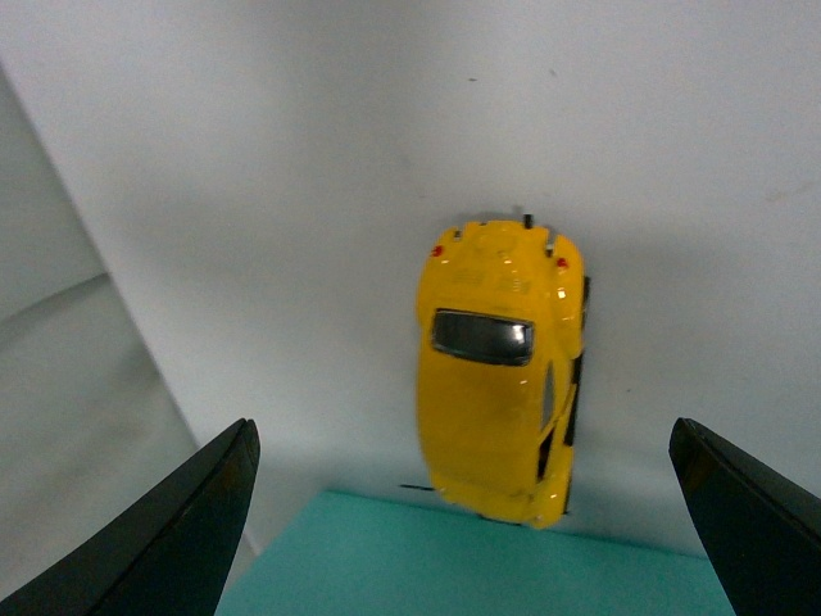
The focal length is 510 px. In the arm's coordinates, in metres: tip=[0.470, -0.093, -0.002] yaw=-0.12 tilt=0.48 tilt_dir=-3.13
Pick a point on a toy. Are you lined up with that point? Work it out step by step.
Toy: at (500, 372)
Where the gripper would land: (502, 345)
Offset right in the image: about 0.001 m
Offset up in the image: about -0.007 m
Image right, in the arm's axes = (cos(yaw), sin(yaw)) = (cos(-0.12), sin(-0.12)) = (0.993, -0.120)
Image up, in the arm's axes = (-sin(yaw), cos(yaw)) = (0.120, 0.993)
Move = offset right * image right + offset up * image up = 0.001 * (0.993, -0.120) + (-0.007) * (0.120, 0.993) = (0.000, -0.007) m
New position = tip + move = (0.470, -0.093) + (0.000, -0.007) = (0.470, -0.100) m
Distance to move = sqrt(0.000^2 + (-0.007)^2) = 0.007 m
Lined up (within 0.02 m)? 0.007 < 0.02, so yes
